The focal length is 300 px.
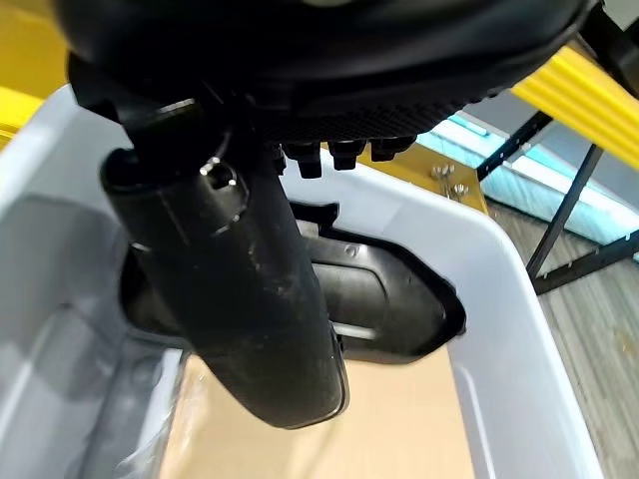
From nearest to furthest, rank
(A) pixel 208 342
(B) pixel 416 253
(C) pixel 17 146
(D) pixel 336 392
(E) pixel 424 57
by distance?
(E) pixel 424 57, (A) pixel 208 342, (D) pixel 336 392, (C) pixel 17 146, (B) pixel 416 253

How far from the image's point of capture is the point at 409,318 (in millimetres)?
309

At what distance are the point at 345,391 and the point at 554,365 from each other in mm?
231

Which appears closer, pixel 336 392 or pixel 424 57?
pixel 424 57

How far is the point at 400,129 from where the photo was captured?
6.9 centimetres

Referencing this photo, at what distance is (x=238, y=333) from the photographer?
6.6 centimetres

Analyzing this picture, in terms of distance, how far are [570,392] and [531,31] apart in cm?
28.6

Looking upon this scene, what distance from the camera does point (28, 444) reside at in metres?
0.187

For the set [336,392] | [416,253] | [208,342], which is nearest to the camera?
[208,342]

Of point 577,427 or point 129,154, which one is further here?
point 577,427

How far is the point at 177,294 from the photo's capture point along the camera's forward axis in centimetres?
6.0

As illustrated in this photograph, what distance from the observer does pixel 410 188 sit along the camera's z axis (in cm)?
29.4

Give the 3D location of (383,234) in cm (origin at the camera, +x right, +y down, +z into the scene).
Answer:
(7.3, -1.6, 33.8)

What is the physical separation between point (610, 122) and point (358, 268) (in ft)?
1.084

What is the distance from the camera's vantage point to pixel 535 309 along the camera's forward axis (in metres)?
0.270

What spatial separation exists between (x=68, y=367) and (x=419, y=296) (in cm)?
31.5

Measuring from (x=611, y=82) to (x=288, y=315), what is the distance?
19.92 inches

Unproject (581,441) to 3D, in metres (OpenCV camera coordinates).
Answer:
(0.184, 0.136, 0.207)

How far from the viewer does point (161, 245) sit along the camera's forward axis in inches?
2.16

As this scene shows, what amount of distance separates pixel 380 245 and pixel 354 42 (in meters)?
0.299

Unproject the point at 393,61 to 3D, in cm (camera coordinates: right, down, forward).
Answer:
(1.2, -2.9, 4.7)

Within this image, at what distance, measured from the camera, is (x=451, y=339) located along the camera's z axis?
0.315 metres

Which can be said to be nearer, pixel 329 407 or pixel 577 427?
pixel 329 407
